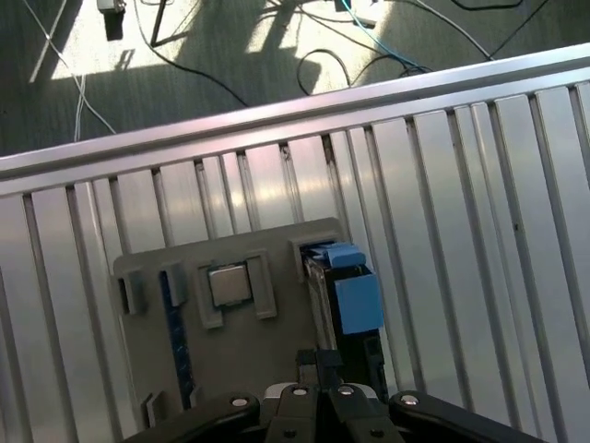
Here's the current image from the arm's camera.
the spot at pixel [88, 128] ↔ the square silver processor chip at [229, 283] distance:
1102mm.
